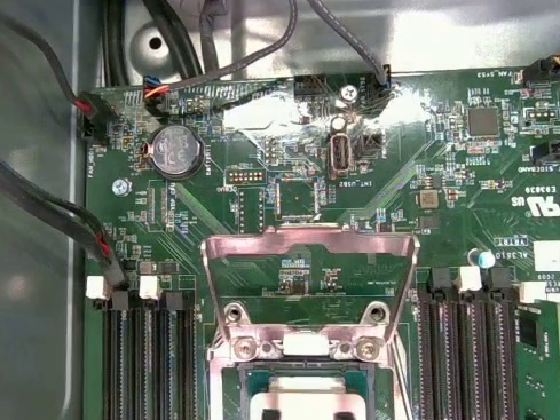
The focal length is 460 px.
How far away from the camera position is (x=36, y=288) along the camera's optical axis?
0.154m

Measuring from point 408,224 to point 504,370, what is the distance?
63 millimetres

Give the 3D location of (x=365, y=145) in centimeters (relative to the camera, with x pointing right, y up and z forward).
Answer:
(3.3, 2.5, 18.0)

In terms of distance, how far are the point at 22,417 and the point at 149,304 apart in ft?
0.179

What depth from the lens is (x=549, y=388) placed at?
0.151 metres

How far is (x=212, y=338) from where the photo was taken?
0.178m

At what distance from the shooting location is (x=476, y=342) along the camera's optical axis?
17.3cm

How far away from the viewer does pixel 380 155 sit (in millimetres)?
184

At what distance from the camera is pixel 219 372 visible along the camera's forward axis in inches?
6.93

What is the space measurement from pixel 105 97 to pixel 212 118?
0.155 feet

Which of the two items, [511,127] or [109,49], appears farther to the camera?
[109,49]

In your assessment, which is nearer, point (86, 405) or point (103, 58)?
point (86, 405)

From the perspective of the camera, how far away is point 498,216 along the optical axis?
18.1 centimetres

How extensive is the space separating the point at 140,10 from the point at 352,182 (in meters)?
0.129

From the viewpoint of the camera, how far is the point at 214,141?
0.186 metres

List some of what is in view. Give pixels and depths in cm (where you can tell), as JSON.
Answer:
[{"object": "green circuit board", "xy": [431, 196], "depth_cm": 18.0}, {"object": "cpu cover", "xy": [310, 243]}, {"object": "coin battery", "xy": [175, 151], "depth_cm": 18.0}]

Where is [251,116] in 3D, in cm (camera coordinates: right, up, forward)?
(-1.2, 3.8, 18.7)
